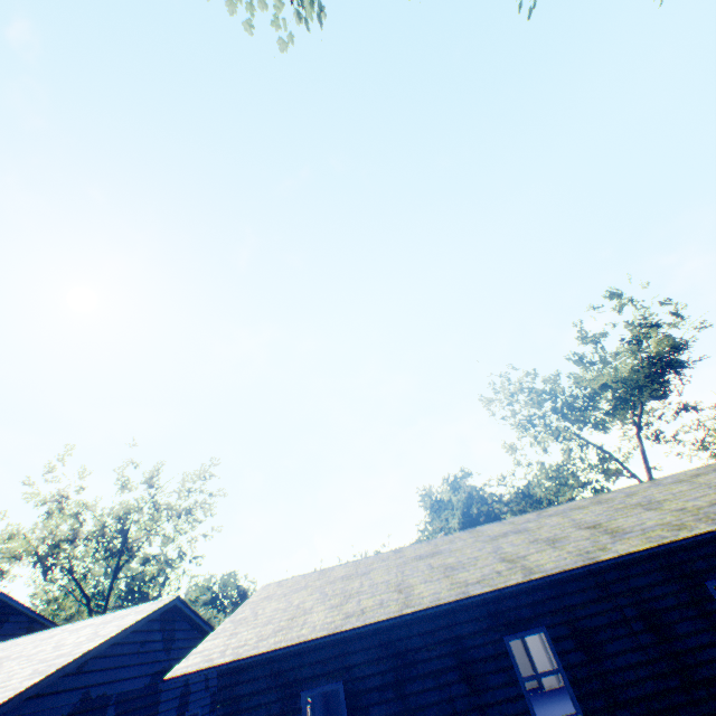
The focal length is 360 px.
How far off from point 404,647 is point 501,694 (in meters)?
2.25

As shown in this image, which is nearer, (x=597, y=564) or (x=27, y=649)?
(x=597, y=564)

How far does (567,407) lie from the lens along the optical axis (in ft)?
97.7

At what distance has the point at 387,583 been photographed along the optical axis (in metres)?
10.4

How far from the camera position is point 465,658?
844 cm

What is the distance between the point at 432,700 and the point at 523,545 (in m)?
4.60

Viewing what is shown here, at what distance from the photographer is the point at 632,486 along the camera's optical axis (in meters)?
14.3

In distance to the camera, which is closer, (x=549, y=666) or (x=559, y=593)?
(x=559, y=593)

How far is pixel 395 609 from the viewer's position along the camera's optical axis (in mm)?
8391

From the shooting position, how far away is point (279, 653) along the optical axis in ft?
26.8

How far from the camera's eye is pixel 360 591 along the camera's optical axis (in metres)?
10.4

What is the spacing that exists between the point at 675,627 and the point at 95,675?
1435 centimetres

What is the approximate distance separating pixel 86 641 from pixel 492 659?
34.3 ft

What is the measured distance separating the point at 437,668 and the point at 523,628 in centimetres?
224

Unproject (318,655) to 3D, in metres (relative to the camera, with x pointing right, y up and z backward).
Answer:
(-0.99, -7.38, -8.90)

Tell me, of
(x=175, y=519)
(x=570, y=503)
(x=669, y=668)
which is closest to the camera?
(x=669, y=668)

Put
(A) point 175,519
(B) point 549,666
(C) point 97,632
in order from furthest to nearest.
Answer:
(A) point 175,519
(B) point 549,666
(C) point 97,632

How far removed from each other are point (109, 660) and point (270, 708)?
4.99 metres

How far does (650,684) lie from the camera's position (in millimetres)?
7738

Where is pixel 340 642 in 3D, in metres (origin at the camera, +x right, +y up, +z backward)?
(-0.43, -7.14, -8.98)

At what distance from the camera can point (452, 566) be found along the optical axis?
1037cm

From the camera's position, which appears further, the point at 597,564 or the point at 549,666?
the point at 549,666

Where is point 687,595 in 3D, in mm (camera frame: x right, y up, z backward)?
(7808, -5634, -8484)
